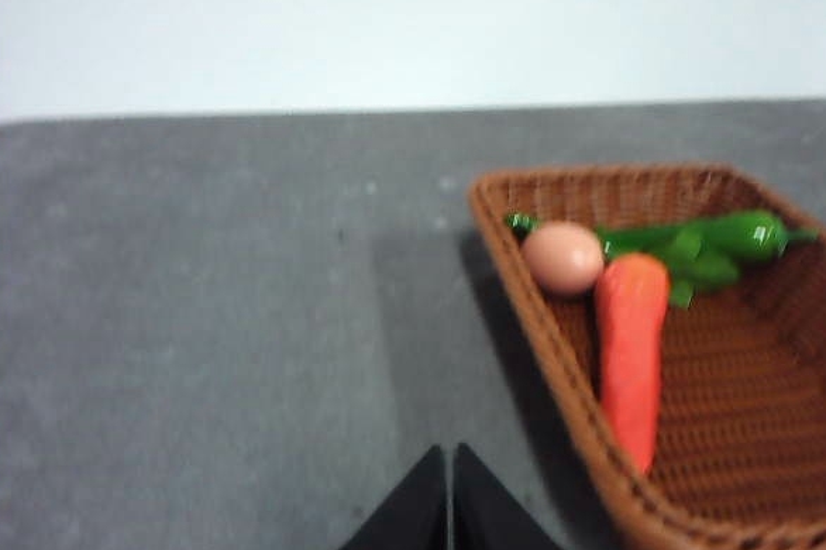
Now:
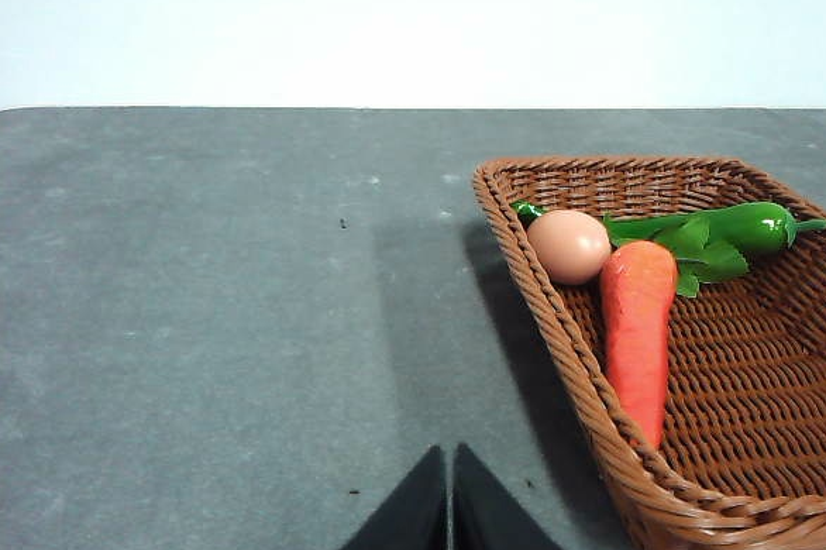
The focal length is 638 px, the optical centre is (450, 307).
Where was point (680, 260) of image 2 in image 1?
[672, 270]
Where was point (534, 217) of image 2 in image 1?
[529, 231]
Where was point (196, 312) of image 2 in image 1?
[200, 331]
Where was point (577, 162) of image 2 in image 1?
[570, 174]
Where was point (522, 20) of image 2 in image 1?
[515, 20]
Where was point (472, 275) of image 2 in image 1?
[470, 285]
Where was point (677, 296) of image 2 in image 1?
[670, 307]
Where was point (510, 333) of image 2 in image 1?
[508, 345]
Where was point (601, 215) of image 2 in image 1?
[595, 225]
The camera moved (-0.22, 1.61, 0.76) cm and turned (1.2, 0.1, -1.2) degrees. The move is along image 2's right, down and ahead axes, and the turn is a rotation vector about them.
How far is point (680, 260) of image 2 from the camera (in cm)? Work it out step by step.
Match in image 1: (672, 270)
Lens distortion: small
Corrected for the turn = (672, 270) rotated by (-1.2, -0.1, 1.2) degrees = (671, 288)
Shift in y = 288 - 260 = 28 px
Pixels from centre = 288 - 307 = -19 px
Depth = (focal length · move down - pixels from centre · move ahead) / shift = (638 · 1.61 - (-19) · 0.76) / 28 = (1027.18 - (-14.44)) / 28 = 1041.62 / 28 = 37.2 cm
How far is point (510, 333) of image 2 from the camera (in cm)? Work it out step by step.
Match in image 1: (508, 345)
Lens distortion: small
Corrected for the turn = (508, 345) rotated by (-1.2, -0.1, 1.2) degrees = (506, 360)
Shift in y = 360 - 333 = 27 px
Pixels from centre = 360 - 307 = 53 px
Depth = (focal length · move down - pixels from centre · move ahead) / shift = (638 · 1.61 - 53 · 0.76) / 27 = (1027.18 - 40.28) / 27 = 986.9 / 27 = 36.6 cm
